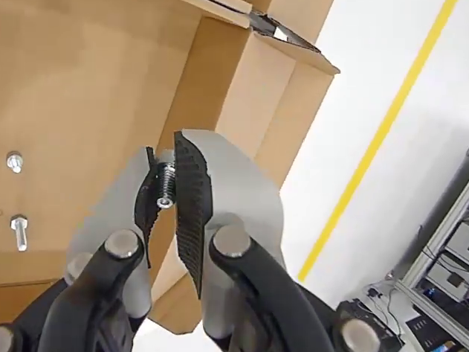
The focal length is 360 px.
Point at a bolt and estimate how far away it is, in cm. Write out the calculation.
Position in the image: (18, 222)
Edges: (19, 214), (19, 251)
Size in pixels = 251 - 214 = 37 px
Real size ~ 3.5 cm
Distance = focal length * real size / size in pixels = 360 * 3.5 / 37 = 34.1 cm
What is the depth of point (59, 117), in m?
0.306
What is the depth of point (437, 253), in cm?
266.2
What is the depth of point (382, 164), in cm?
200.9
